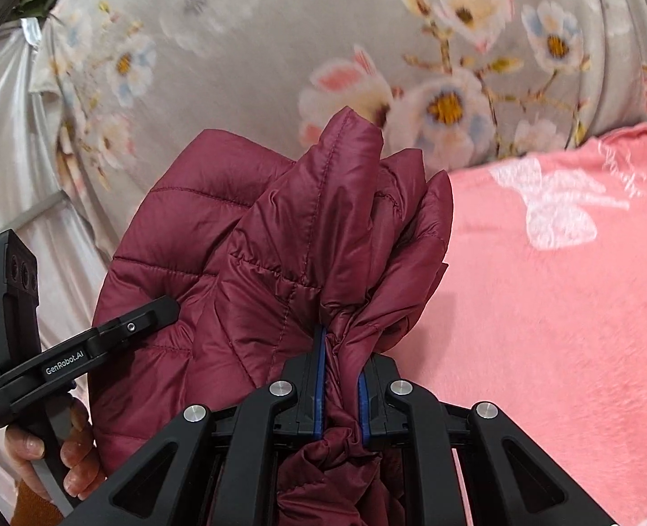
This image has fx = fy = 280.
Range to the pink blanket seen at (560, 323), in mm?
182 mm or so.
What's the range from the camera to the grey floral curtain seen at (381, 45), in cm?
The camera is 32.9 cm from the grey floral curtain seen at (381, 45).
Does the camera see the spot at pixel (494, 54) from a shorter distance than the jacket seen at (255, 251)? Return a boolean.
False
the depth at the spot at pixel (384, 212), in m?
0.113 m from the camera.
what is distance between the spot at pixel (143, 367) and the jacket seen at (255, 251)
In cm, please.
About 10.9 cm.
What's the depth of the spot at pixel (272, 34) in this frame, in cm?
Somewhere near 32.7 cm.
